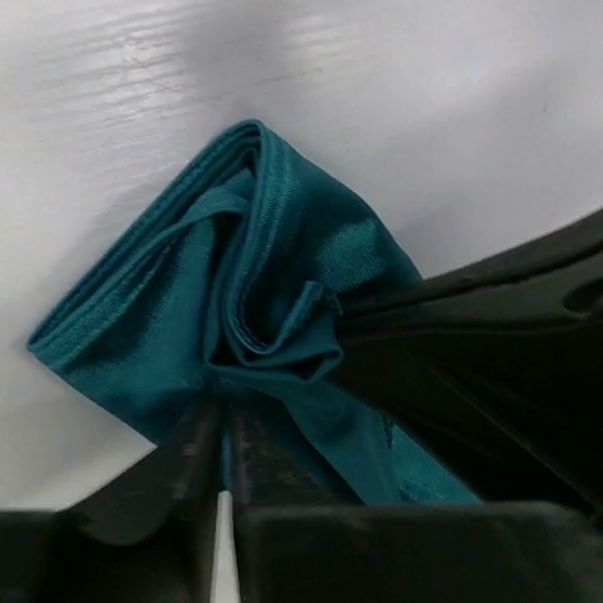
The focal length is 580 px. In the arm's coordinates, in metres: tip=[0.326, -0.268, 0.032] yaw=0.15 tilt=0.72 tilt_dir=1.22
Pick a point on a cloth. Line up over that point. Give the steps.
Cloth: pixel (217, 296)
Where the gripper would land: (200, 382)
Error right in the picture ≈ 0.000 m
Error up in the picture ≈ 0.028 m
Picture right, in the arm's axes = (cos(yaw), sin(yaw)) = (cos(0.15), sin(0.15)) = (0.989, 0.149)
Picture up, in the arm's axes = (-sin(yaw), cos(yaw)) = (-0.149, 0.989)
Move = error right × picture right + error up × picture up = 0.000 × (0.989, 0.149) + 0.028 × (-0.149, 0.989) = (-0.004, 0.028) m
New position = tip + move = (0.326, -0.268) + (-0.004, 0.028) = (0.322, -0.240) m
Distance to move = √((-0.004)² + 0.028²) = 0.028 m
Lined up before moving (within 0.02 m)? 0.028 ≥ 0.02, so no
